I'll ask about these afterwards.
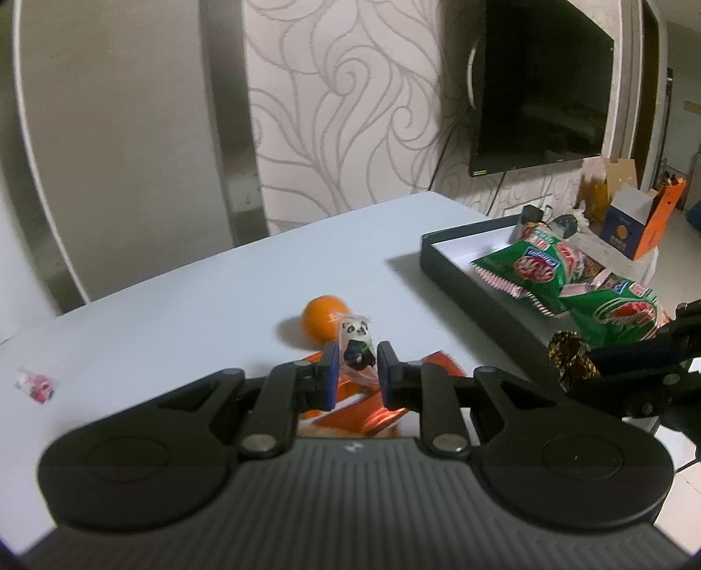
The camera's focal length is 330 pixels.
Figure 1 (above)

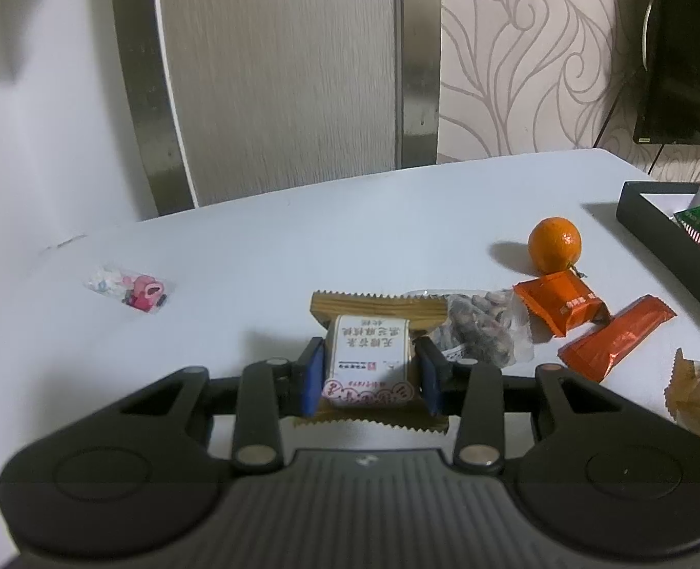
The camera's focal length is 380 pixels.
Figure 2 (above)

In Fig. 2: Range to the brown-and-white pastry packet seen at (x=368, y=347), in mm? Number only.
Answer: 140
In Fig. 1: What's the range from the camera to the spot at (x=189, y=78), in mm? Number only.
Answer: 339
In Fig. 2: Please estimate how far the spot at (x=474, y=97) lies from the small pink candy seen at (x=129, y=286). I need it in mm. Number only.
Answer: 534
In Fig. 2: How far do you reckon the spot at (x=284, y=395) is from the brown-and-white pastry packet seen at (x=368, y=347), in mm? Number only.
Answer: 42
